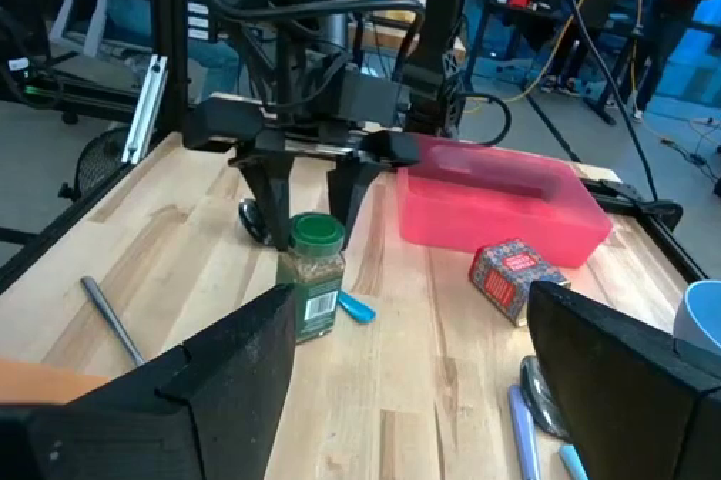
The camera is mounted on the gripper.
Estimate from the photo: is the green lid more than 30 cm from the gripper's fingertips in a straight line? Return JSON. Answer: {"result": false}
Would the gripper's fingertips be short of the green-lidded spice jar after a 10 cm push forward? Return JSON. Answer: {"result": true}
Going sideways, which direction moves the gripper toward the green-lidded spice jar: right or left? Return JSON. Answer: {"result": "left"}
